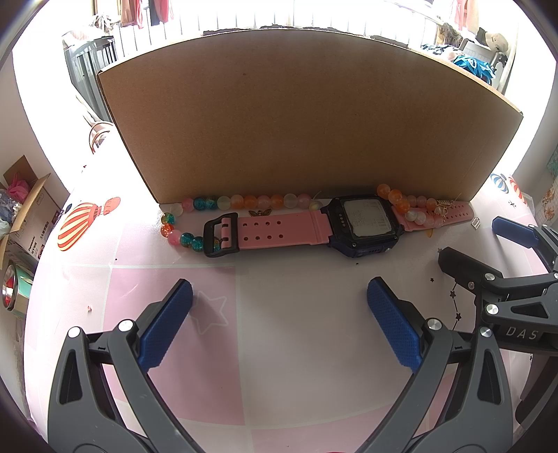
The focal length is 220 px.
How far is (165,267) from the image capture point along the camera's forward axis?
142 millimetres

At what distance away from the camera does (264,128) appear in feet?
0.38

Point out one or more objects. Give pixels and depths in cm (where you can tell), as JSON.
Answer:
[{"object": "tiny bronze winged charm", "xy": [260, 213]}, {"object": "tall brown cardboard box", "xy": [307, 118], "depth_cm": 10.9}]

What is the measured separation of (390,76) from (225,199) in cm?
14.3

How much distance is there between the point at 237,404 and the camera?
3.52 inches

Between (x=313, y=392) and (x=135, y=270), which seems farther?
(x=135, y=270)

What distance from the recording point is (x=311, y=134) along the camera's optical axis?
0.390ft

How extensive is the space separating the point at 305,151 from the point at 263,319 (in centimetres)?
10.8

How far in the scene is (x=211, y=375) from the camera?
10.0 cm

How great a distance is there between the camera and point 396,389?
0.292 ft

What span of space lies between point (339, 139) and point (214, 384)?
0.550 feet

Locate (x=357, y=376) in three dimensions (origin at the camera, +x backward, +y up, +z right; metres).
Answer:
(-0.099, -0.092, 0.046)

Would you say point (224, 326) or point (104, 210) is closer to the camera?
point (224, 326)

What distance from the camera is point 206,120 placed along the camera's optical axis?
0.351ft

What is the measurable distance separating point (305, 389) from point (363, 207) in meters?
0.13

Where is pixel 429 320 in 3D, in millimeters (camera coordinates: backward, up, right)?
(-63, -39, 59)

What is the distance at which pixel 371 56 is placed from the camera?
2.86 inches

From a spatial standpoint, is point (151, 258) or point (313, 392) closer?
point (313, 392)
